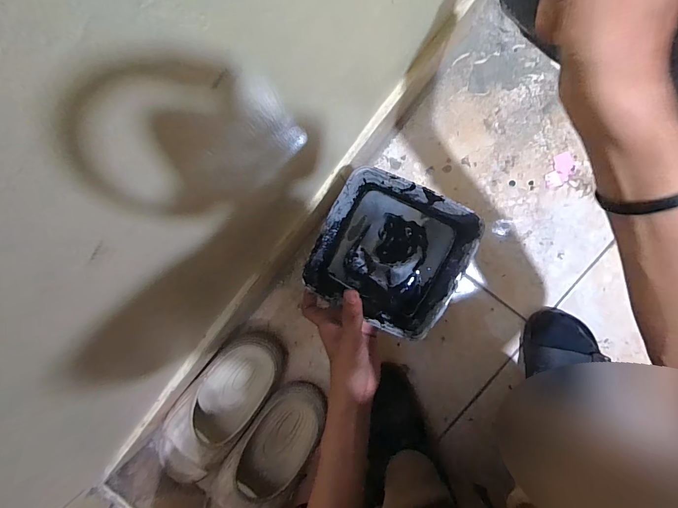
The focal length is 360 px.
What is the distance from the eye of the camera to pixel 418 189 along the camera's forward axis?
1.308ft

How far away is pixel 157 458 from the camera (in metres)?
0.637

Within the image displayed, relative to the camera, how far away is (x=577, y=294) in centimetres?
56.0

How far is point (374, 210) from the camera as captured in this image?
45.4 cm

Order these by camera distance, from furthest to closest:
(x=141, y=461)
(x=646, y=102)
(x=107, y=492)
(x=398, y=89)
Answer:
(x=141, y=461), (x=107, y=492), (x=398, y=89), (x=646, y=102)

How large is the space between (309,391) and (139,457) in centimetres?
32.1

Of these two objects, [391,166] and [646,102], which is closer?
[646,102]

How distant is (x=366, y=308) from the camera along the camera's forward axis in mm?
499

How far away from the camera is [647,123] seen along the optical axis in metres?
0.209

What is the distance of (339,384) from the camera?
404 millimetres

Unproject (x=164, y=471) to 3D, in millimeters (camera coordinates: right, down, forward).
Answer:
(-304, 380, 628)

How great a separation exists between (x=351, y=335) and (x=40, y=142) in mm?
330

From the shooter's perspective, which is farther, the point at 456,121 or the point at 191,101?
the point at 456,121

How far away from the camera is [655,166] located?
0.220m

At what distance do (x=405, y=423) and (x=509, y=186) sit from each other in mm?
409

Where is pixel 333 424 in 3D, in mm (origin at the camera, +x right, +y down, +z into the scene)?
(-6, 193, 407)

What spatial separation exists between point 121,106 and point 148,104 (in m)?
0.011

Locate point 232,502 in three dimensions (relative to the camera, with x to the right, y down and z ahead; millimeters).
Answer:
(-166, 389, 563)

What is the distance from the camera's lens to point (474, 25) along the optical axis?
1.769 feet

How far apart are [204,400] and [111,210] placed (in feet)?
1.751

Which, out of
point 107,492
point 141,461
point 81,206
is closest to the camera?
point 81,206

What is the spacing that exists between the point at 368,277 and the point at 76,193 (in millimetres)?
384

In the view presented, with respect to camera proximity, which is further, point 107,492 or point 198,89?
point 107,492
